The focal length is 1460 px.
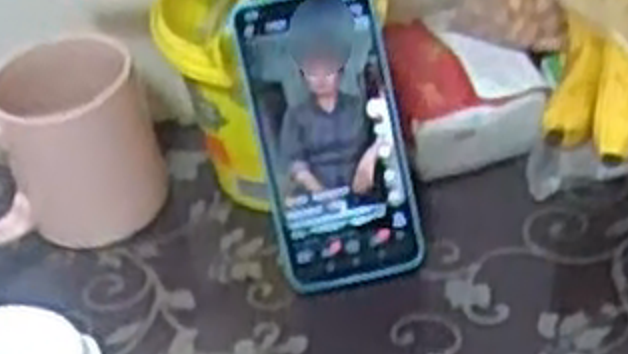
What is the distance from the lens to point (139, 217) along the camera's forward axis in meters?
0.914

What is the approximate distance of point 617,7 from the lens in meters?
0.836

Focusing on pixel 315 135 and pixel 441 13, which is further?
pixel 441 13

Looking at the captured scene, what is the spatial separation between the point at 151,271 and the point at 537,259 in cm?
23.1

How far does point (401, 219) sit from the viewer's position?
835mm

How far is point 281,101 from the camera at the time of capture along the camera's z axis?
81.5 centimetres

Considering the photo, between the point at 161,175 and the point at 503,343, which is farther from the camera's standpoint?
the point at 161,175

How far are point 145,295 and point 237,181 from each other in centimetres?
9.3

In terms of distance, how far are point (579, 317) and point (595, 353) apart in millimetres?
30

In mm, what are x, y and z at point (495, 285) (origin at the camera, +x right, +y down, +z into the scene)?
(103, 62, 827)

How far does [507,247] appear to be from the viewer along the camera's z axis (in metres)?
0.856

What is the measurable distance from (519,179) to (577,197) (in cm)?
3.8

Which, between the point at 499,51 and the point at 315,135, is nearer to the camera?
the point at 315,135

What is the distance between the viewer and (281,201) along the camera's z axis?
2.715 ft

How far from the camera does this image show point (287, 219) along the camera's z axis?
83.0 cm

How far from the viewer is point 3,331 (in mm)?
702

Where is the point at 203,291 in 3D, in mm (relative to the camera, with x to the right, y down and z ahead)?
(-65, 67, 866)

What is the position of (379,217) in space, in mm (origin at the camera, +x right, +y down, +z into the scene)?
(37, 23, 835)

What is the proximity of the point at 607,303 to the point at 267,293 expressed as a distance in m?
0.198

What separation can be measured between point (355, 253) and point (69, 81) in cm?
20.1

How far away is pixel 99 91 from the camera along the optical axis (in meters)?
0.887
